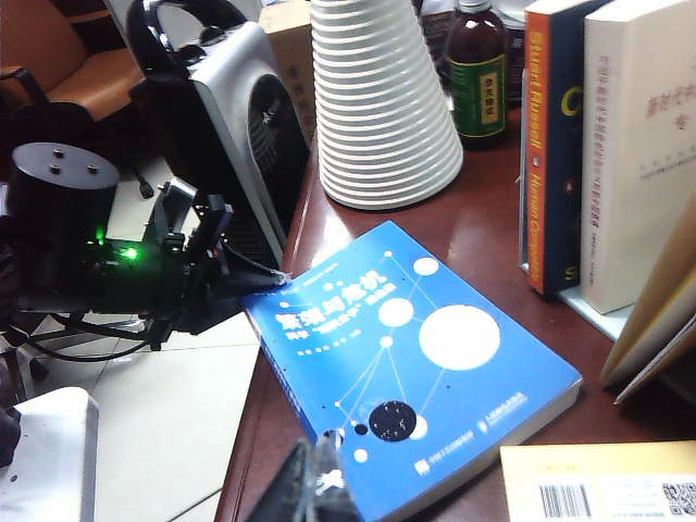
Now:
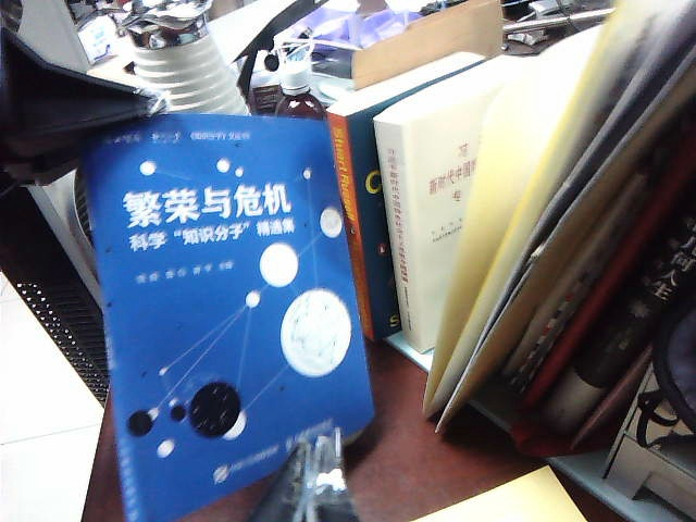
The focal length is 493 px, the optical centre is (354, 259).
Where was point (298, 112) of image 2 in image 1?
[475, 36]
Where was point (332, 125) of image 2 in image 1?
[529, 30]
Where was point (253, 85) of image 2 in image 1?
[424, 12]
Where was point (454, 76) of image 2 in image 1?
out of view
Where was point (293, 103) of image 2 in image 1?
[470, 24]
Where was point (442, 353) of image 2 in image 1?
[641, 314]
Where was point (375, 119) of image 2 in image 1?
[589, 17]
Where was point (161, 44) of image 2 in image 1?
out of view
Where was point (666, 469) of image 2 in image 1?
out of view
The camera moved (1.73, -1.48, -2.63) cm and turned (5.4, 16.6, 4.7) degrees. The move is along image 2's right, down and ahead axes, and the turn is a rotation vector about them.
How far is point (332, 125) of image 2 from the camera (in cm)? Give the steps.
In image 1: (529, 30)
Lens distortion: small
With the camera's turn undone = (529, 30) rotated by (-5.4, -16.6, -4.7) degrees = (360, 88)
Disparity in y = 88 − 125 = -37 px
Pixels from centre = 88 − 259 = -171 px
Depth = (focal length × move down − pixels from centre × move ahead) ÷ disparity = (493 × (-1.48) − (-171) × (-2.63)) ÷ (-37) = (-729.64 − 449.73) ÷ (-37) = -1179.37 ÷ (-37) = 31.9 cm
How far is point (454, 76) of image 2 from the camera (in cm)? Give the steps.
In image 1: out of view, so can't triangulate
Depth by eye ≈ 35.7 cm
